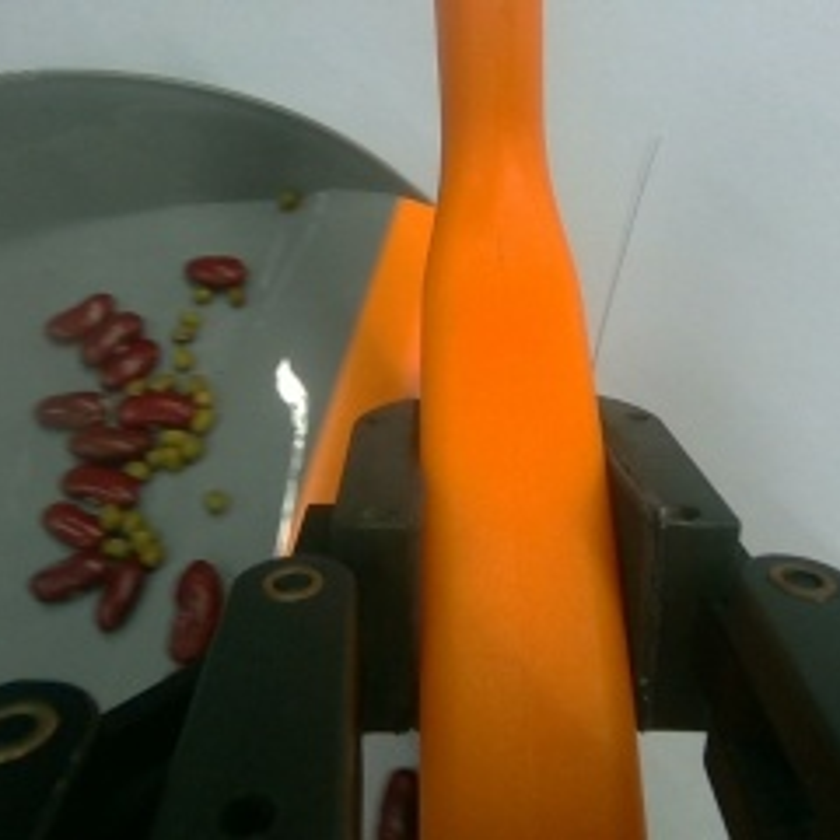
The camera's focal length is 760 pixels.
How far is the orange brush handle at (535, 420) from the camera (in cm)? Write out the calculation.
Actual span ≈ 2.2 cm
Endpoints: (421, 420), (600, 420)
Apparent span = 600 - 421 = 179 px
Depth = focal length * actual span / apparent span = 760 * 2.2 / 179 = 9.3 cm
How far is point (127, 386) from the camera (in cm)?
17.3
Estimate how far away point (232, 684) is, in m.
0.058
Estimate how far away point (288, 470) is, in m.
0.163
